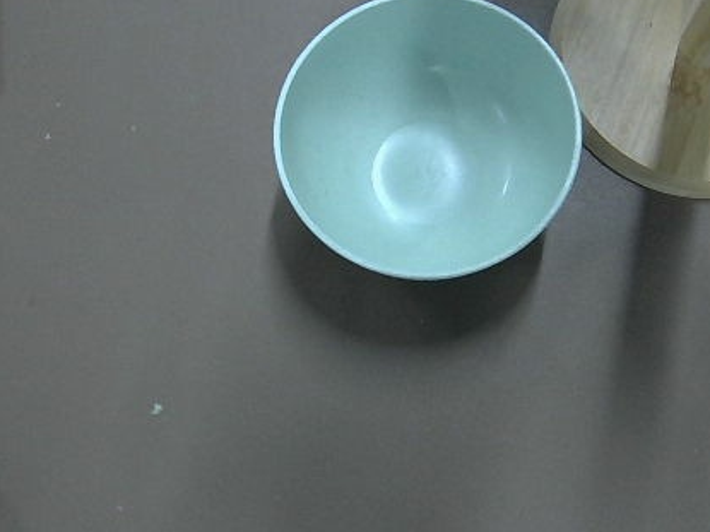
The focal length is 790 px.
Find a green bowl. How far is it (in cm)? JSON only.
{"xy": [426, 124], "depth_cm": 39.3}
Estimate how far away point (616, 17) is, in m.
0.398
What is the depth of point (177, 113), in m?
0.414
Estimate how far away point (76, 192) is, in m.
0.408
